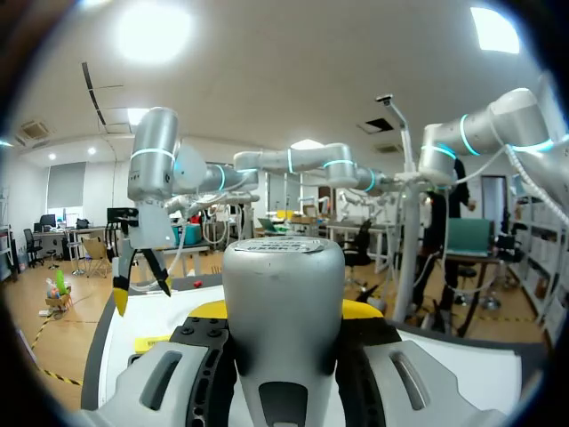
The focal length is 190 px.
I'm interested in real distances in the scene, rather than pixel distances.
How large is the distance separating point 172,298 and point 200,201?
1.205 meters

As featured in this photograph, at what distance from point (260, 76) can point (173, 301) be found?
2400 mm

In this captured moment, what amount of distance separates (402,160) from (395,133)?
3.723 feet

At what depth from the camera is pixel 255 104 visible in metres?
2.453

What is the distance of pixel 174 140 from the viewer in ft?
0.990

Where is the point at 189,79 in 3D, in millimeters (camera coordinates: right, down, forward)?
(-1232, -1745, 1599)

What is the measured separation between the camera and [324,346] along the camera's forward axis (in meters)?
0.064

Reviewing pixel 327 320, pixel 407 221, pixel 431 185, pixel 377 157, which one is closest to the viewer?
pixel 327 320

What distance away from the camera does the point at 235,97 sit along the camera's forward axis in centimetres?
221.2

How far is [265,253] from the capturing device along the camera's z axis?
6.3cm

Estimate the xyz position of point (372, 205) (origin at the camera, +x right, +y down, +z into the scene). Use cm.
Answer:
(161.6, -29.8, 342.6)

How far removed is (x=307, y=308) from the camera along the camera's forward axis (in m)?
0.061

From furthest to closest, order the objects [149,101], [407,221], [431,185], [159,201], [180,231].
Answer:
[149,101] → [180,231] → [407,221] → [431,185] → [159,201]

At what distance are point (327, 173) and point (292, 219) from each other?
3.995 metres

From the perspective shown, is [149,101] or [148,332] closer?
[148,332]

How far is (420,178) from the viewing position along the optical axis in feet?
2.489

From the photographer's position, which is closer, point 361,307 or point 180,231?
point 361,307

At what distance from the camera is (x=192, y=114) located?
2.487 meters

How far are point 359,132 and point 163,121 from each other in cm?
381.6

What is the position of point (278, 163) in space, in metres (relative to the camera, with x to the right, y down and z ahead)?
(-0.045, -0.246, 0.787)

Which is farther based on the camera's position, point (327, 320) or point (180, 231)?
point (180, 231)

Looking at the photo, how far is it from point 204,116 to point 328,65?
2206 millimetres

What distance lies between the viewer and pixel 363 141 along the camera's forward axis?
12.312 feet
